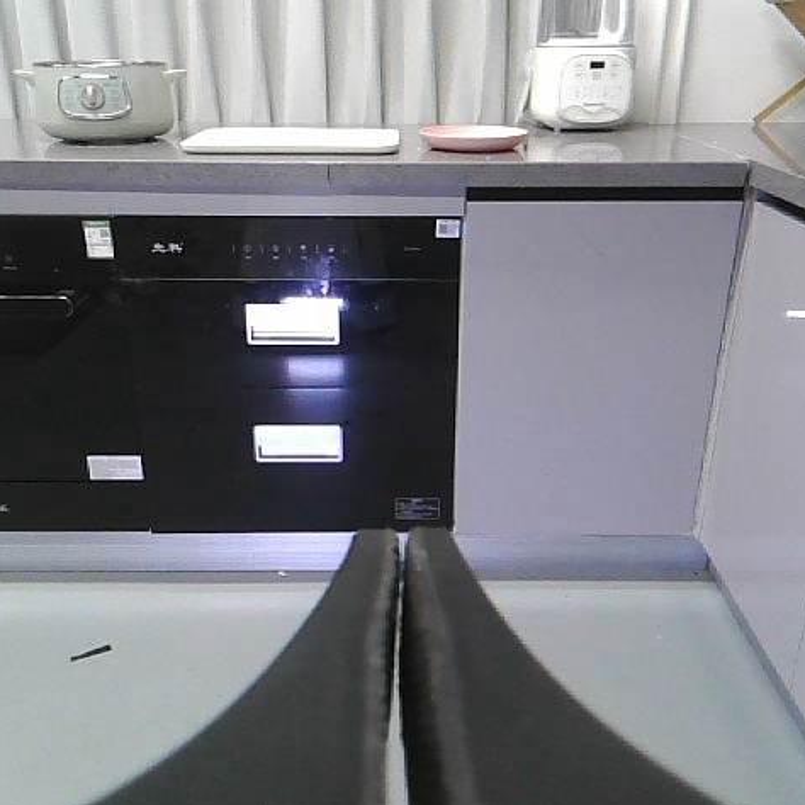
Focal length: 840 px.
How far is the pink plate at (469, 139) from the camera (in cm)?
146.1
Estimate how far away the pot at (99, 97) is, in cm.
140.7
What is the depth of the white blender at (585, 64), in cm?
171.4
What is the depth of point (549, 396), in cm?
152.5
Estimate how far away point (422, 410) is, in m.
1.54
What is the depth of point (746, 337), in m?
1.38
